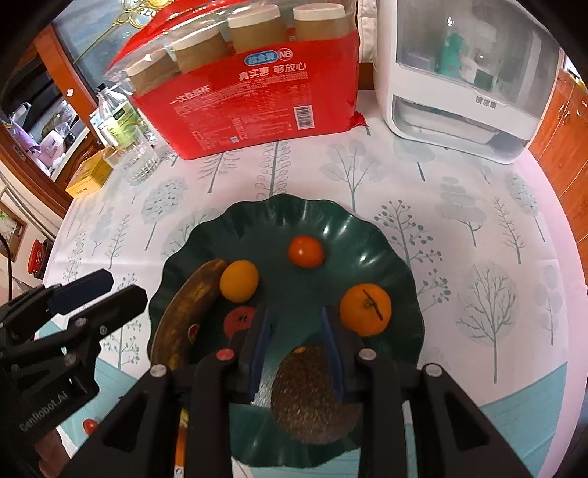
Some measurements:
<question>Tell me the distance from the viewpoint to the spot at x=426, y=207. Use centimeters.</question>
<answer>Its depth is about 21 centimeters.</answer>
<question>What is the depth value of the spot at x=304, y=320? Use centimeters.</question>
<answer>I'd estimate 18 centimeters.</answer>
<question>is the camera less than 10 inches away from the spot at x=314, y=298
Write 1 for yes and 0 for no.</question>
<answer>1</answer>
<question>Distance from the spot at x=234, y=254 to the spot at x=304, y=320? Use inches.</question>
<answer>Looks like 4 inches.</answer>
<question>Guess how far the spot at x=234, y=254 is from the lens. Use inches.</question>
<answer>8 inches from the camera.</answer>
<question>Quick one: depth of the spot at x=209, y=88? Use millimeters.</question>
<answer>Roughly 188 millimeters from the viewpoint.</answer>
